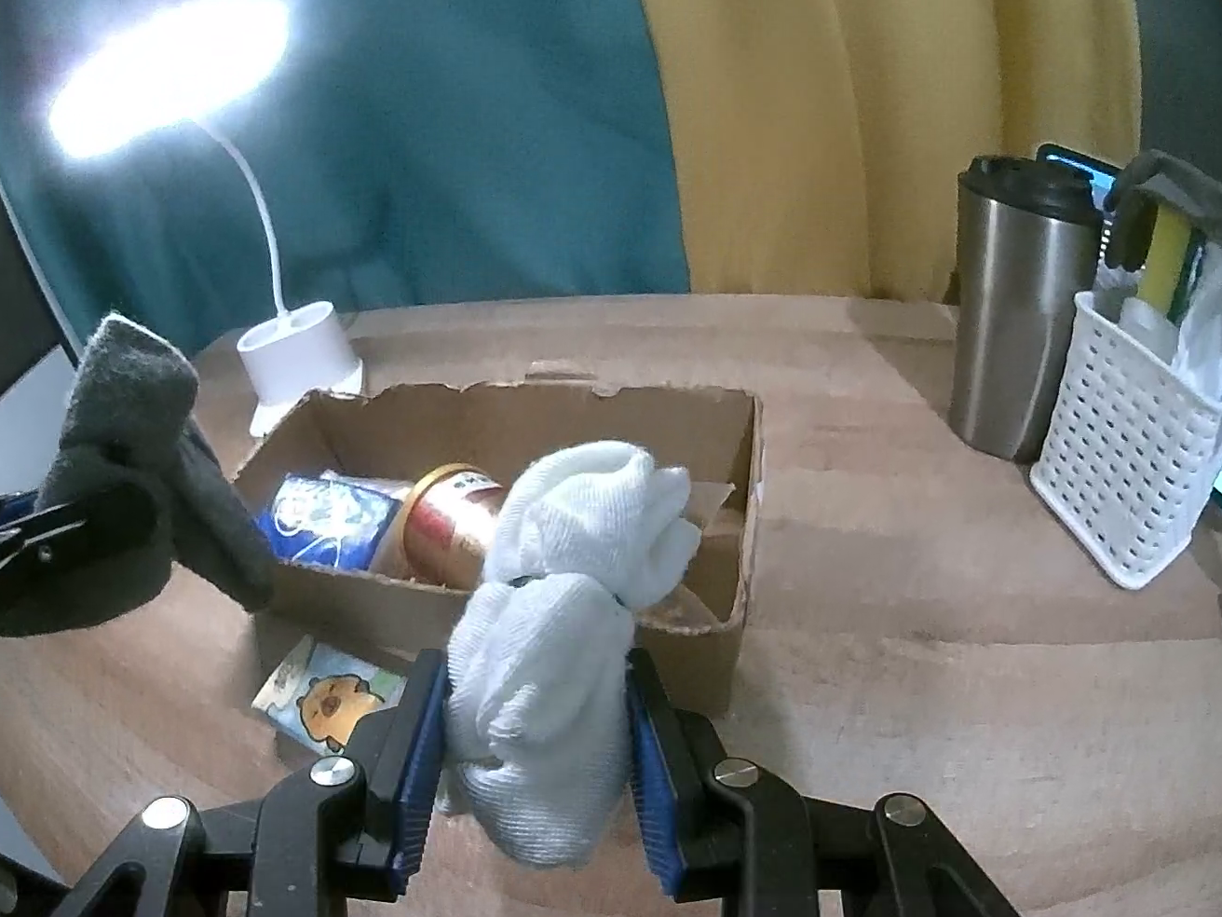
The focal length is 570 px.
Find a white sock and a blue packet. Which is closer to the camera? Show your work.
White sock: at (567, 592), depth ≈ 10.5 cm
Blue packet: at (326, 519), depth ≈ 26.1 cm
Comparison: 10.5 < 26.1
Answer: white sock
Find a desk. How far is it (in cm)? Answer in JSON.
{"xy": [958, 741], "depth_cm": 16.3}
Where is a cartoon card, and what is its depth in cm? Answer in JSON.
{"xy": [329, 696], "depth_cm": 21.8}
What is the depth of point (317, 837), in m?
0.06
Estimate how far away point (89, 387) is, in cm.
13.9
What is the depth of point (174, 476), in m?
0.16
